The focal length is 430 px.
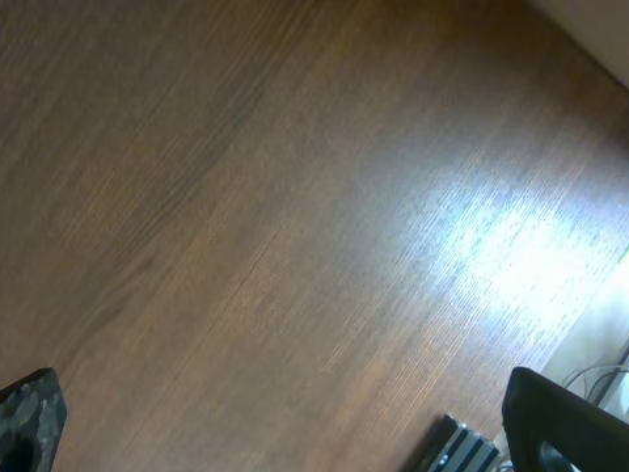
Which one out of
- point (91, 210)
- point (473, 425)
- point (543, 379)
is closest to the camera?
point (543, 379)

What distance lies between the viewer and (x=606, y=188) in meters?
0.432

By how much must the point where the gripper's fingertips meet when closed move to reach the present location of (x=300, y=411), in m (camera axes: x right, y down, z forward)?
(-0.007, 0.129, 0.303)

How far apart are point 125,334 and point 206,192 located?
143mm

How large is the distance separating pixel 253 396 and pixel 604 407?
60.04 inches

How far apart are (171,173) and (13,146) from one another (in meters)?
0.125

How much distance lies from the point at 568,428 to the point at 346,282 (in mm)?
316

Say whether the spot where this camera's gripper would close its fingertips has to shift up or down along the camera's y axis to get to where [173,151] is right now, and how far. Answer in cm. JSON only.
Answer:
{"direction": "up", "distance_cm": 10.5}

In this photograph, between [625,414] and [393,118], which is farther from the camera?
[625,414]

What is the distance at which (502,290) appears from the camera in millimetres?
424

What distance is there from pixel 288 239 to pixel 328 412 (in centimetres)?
17.0

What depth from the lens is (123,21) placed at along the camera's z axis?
32.9 centimetres

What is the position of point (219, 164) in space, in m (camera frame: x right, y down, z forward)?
(-0.081, -0.061, 0.357)

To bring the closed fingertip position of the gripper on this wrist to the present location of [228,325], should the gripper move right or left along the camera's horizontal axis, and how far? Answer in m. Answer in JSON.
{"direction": "left", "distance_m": 0.070}

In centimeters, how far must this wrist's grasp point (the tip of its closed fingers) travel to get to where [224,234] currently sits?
28.2

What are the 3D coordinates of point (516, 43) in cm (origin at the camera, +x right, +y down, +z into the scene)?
(18.4, -17.5, 39.6)

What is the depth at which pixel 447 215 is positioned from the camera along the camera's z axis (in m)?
0.403

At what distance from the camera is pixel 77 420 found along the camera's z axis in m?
0.358

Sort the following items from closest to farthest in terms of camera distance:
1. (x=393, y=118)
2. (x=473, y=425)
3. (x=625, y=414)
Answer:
1. (x=393, y=118)
2. (x=473, y=425)
3. (x=625, y=414)

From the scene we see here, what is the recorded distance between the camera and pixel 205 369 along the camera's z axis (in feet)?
1.231

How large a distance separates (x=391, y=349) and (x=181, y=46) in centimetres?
32.6

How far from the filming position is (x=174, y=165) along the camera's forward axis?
35.0 centimetres

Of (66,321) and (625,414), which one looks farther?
(625,414)

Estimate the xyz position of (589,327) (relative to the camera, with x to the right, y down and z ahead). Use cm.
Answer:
(87.1, 29.0, 140.2)

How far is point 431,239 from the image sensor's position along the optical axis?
40.3 centimetres

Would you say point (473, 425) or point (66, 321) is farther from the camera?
point (473, 425)

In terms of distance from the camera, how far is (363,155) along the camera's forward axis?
38.1 cm
